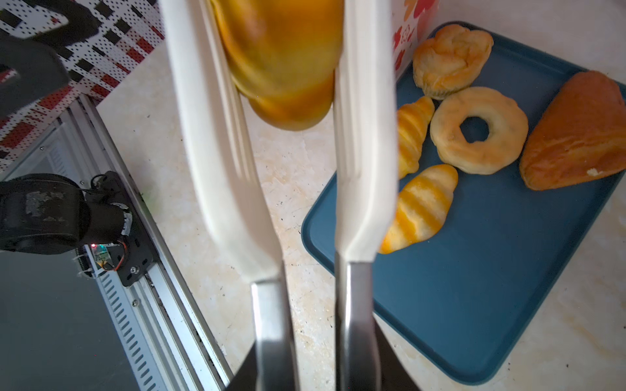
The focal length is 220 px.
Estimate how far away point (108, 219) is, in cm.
34.3
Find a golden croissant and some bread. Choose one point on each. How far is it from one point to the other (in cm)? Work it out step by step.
Golden croissant: at (424, 198), depth ~ 25.6 cm
Bread: at (574, 151), depth ~ 23.4 cm
Offset in the image plane ~ 15.8 cm
Depth offset = 25.6 - 23.4 = 2.2 cm
Straight-line distance = sqrt(offset in the image plane**2 + depth offset**2) = sqrt(15.8**2 + 2.2**2) = 16.0 cm
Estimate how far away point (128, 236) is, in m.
0.38
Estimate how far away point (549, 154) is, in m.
0.24
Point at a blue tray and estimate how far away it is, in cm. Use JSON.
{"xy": [461, 289], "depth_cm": 26.4}
